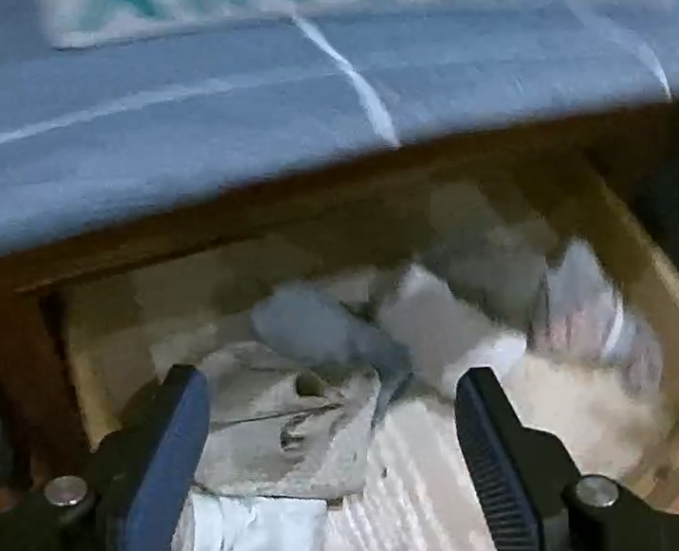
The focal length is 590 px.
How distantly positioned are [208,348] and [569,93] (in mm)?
260

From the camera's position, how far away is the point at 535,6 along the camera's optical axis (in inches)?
8.47

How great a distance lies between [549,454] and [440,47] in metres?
0.137

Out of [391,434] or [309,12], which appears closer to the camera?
[309,12]

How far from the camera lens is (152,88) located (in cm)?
15.1

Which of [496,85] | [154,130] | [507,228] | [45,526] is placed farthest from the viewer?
[507,228]

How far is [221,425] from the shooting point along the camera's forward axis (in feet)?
0.906

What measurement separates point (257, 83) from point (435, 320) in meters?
0.214

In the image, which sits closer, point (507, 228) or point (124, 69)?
point (124, 69)

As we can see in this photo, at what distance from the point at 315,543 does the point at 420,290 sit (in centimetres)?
15.3

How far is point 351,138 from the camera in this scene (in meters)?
0.148

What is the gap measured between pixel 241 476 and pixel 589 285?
0.253 meters

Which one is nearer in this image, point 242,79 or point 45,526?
point 45,526

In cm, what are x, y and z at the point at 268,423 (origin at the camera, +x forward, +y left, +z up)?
(27.0, 3.3, -7.1)

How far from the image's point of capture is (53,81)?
0.150 m

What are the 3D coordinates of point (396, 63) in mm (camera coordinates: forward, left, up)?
(169, -18, 64)

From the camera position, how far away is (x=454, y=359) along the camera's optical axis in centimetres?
34.1

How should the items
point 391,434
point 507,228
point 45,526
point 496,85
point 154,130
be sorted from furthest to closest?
1. point 507,228
2. point 391,434
3. point 496,85
4. point 154,130
5. point 45,526

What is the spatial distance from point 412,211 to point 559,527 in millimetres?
372

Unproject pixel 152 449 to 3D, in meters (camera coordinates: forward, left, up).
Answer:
(0.089, 0.030, -0.029)

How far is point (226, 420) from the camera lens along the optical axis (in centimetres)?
27.7

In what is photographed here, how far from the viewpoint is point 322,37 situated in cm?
17.5

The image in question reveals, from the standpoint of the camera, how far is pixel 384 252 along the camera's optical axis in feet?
1.349
